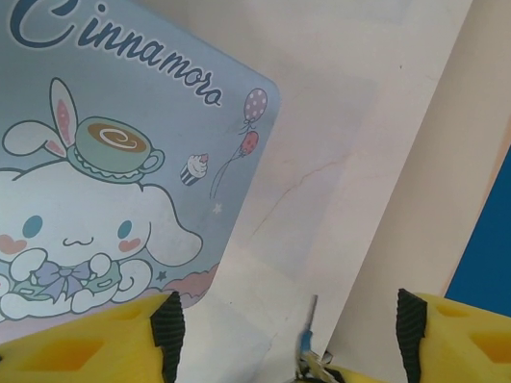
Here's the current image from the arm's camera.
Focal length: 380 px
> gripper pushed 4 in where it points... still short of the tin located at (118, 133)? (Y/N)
N
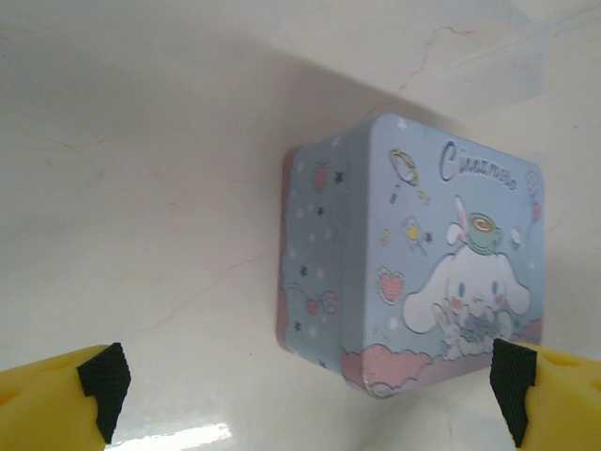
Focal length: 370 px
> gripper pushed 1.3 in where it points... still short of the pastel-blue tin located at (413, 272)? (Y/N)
Y
